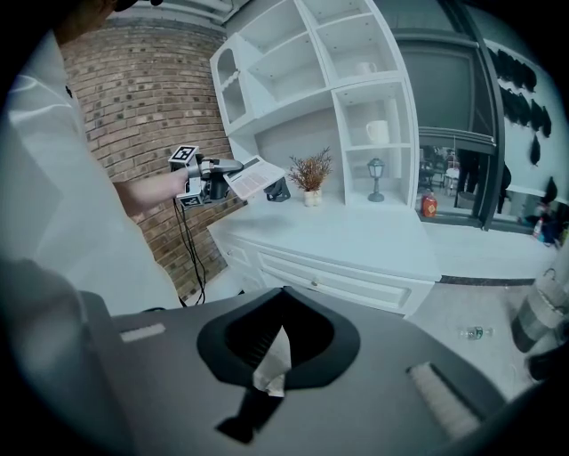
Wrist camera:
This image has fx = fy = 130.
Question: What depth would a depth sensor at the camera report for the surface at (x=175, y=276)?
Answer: 70.8cm

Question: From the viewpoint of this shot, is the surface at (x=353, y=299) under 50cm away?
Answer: yes

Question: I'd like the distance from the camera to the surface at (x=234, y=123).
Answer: 69.6cm

